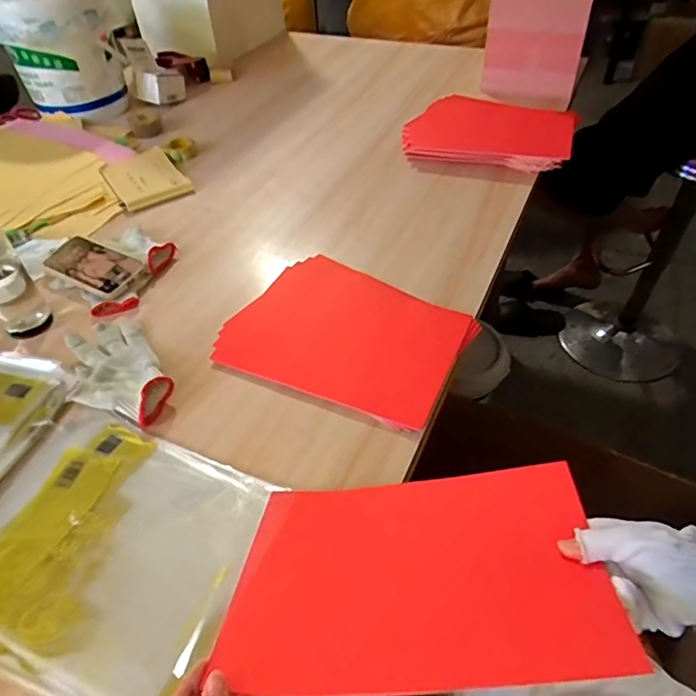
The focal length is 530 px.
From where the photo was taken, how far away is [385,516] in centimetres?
48.4

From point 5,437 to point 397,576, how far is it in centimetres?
47.6

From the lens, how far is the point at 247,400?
2.148 ft

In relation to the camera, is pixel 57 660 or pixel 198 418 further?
pixel 198 418

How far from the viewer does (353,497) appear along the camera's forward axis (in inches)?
20.13

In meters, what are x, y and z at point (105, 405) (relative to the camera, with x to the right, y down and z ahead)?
(-0.286, 0.068, 0.626)

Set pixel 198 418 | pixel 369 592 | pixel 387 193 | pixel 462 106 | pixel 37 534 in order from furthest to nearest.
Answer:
pixel 462 106 → pixel 387 193 → pixel 198 418 → pixel 37 534 → pixel 369 592

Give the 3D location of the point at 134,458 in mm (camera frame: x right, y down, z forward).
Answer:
(-239, 123, 593)

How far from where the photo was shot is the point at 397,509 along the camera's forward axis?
490 mm

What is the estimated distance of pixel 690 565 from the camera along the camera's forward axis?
0.380 metres

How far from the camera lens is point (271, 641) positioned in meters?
0.396

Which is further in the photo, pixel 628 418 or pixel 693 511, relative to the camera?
pixel 628 418

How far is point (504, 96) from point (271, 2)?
753 millimetres

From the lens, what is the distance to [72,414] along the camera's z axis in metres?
0.631

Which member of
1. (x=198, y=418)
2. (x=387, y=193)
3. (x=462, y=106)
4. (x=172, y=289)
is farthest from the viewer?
(x=462, y=106)

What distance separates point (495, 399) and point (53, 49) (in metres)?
1.452

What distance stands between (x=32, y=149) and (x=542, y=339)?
1.514 m

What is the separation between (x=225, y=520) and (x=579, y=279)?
1.606 meters

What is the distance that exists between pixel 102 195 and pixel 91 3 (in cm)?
46.4

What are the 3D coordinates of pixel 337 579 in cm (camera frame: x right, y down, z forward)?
(-0.8, 19.2, 44.0)

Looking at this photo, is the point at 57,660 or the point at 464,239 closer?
the point at 57,660

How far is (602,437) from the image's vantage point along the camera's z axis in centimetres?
154.8

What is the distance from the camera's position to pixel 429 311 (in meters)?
0.735
